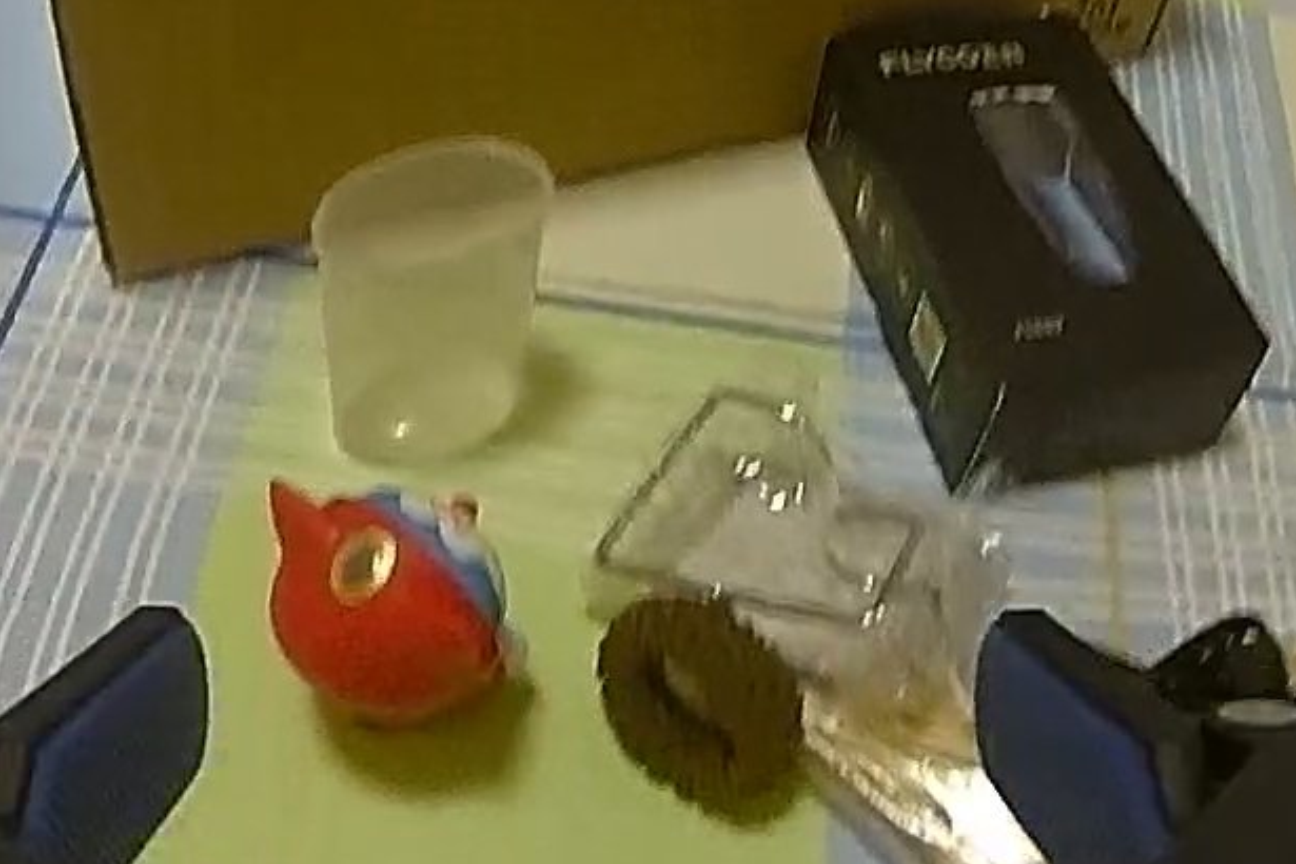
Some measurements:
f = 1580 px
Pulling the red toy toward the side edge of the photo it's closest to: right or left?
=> left
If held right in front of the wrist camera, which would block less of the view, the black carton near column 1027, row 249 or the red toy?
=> the red toy
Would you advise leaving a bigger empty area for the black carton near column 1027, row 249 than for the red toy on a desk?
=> yes
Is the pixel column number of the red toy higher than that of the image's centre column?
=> no
